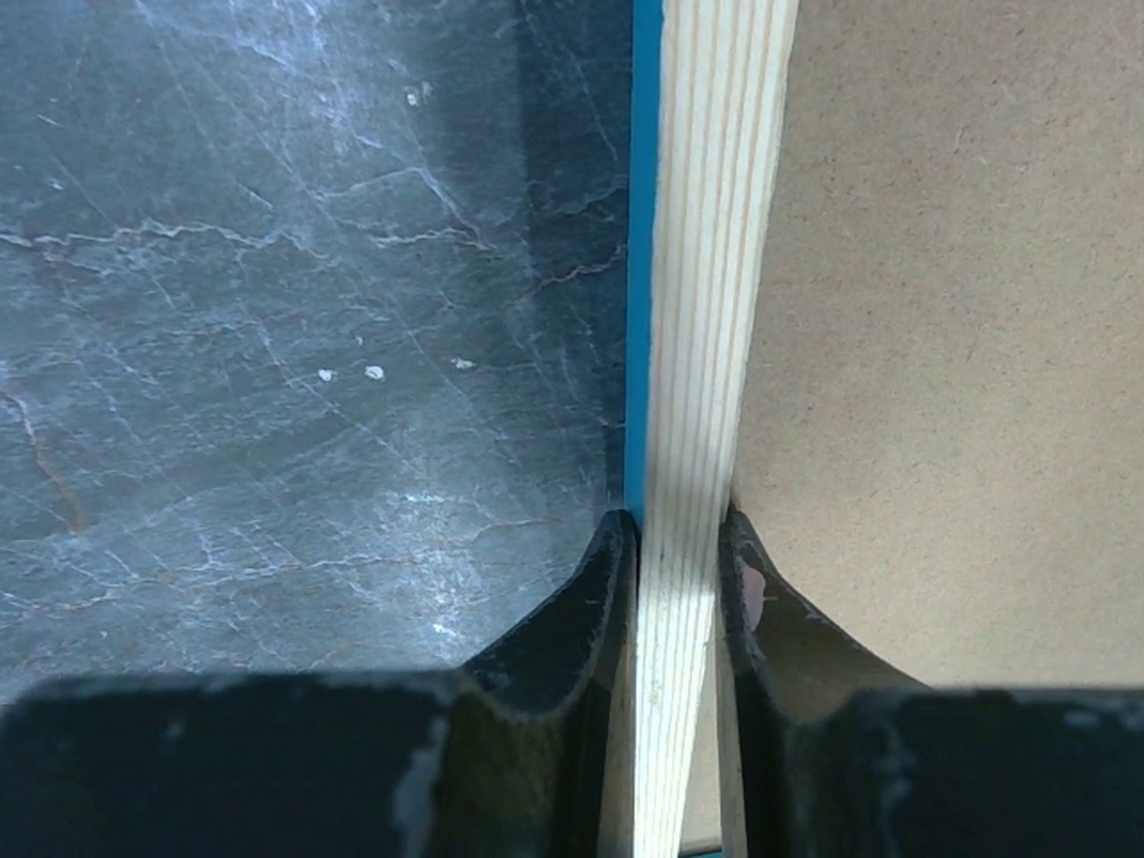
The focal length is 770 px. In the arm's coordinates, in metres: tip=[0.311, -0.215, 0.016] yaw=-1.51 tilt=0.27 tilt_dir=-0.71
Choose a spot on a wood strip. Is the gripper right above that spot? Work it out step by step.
Wood strip: pixel (726, 40)
Where the gripper would land: (674, 508)
Offset right in the picture ≈ 0.006 m
Offset up in the picture ≈ 0.087 m
Picture right, in the arm's axes = (cos(yaw), sin(yaw)) = (cos(-1.51), sin(-1.51)) = (0.061, -0.998)
Picture up, in the arm's axes = (-sin(yaw), cos(yaw)) = (0.998, 0.061)
Move = offset right × picture right + offset up × picture up = 0.006 × (0.061, -0.998) + 0.087 × (0.998, 0.061) = (0.087, -0.001) m
Goal = tip + move = (0.311, -0.215) + (0.087, -0.001) = (0.398, -0.216) m
Distance to move = √(0.087² + (-0.001)²) = 0.087 m
Lined up (within 0.02 m)? 0.087 ≥ 0.02, so no
